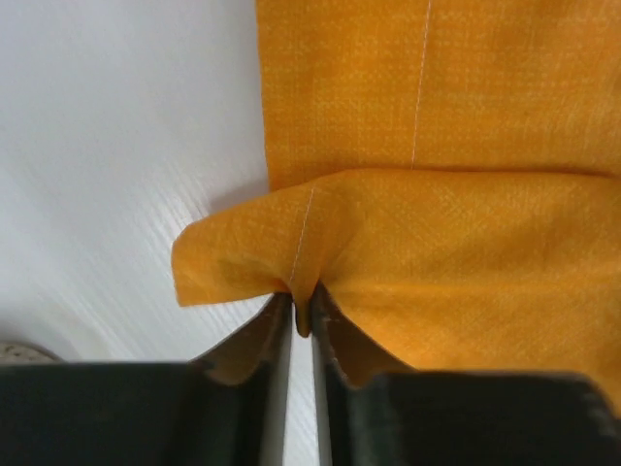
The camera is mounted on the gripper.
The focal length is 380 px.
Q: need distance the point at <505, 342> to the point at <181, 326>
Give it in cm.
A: 13.4 cm
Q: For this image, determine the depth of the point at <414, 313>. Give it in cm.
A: 14.5 cm
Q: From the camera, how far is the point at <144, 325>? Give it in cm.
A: 16.8 cm
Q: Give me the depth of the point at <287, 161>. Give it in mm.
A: 127 mm
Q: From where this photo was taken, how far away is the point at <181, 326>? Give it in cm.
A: 16.6 cm
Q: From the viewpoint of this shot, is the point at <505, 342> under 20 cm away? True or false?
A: True
